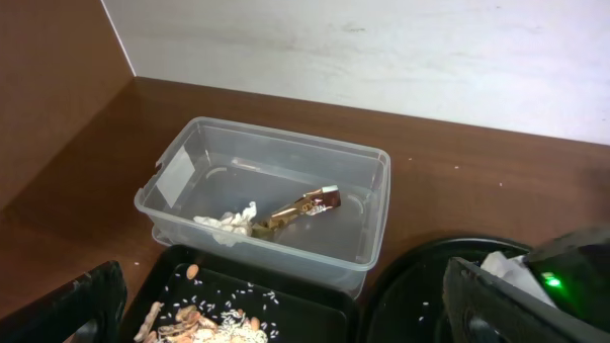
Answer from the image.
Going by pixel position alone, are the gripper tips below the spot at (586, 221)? Yes.
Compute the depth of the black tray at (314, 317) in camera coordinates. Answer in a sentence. Relative to the camera, the black tray at (314, 317) sits at a depth of 416 mm.
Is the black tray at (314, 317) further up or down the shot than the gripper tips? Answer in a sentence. The black tray at (314, 317) is further down in the shot.
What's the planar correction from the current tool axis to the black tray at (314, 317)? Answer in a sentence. Relative to where the gripper currently aims, the black tray at (314, 317) lies 35 mm right and 289 mm down.
